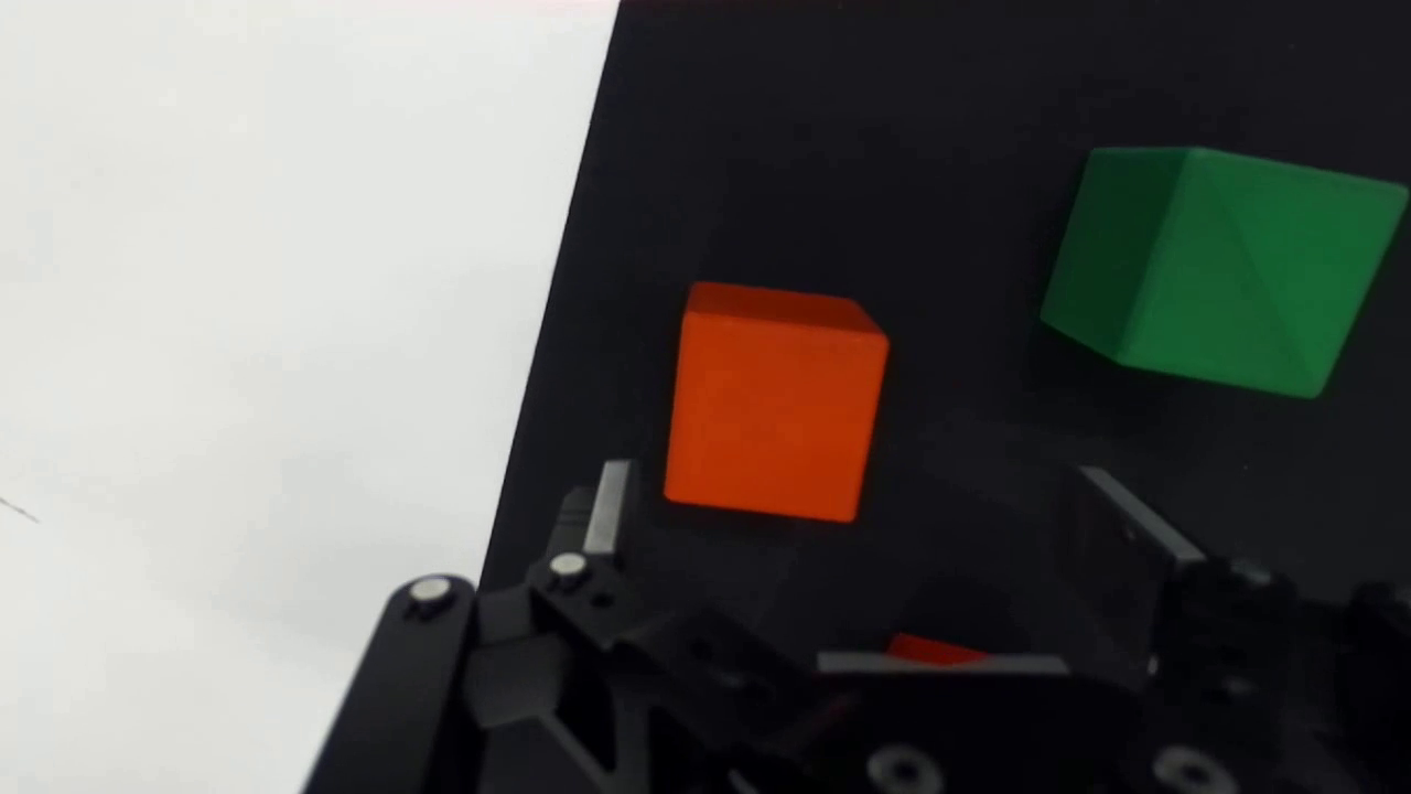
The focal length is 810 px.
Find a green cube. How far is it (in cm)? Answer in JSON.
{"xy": [1236, 275], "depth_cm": 18.1}
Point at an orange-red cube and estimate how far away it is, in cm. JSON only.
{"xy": [777, 404], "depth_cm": 19.5}
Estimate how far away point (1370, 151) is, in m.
0.23
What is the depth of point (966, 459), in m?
0.26
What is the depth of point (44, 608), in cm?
30.0
